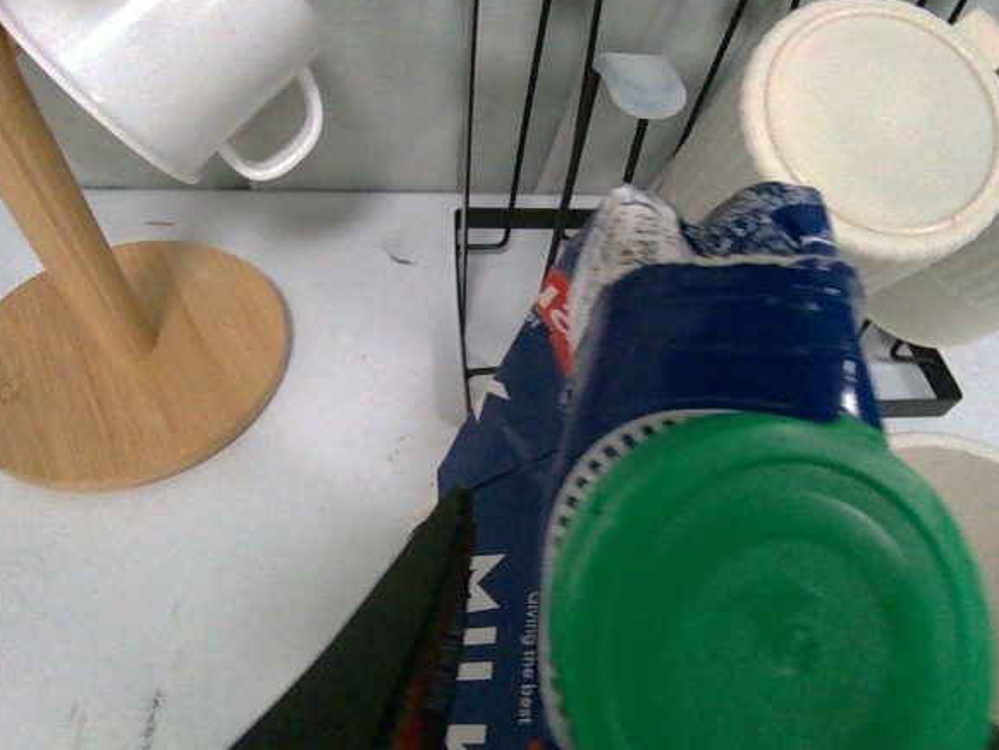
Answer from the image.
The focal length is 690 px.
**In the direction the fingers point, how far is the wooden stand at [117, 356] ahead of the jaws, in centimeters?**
15.1

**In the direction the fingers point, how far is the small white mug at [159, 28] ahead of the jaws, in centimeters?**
12.0

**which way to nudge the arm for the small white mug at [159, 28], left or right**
left

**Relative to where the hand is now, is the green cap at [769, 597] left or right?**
right

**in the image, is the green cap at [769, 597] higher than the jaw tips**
no

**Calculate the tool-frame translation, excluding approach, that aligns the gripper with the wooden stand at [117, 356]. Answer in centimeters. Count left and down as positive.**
[16.1, 6.6]

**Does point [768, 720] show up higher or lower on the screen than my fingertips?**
lower

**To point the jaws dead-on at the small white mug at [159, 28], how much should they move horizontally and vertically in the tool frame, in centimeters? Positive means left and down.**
[10.1, -5.3]

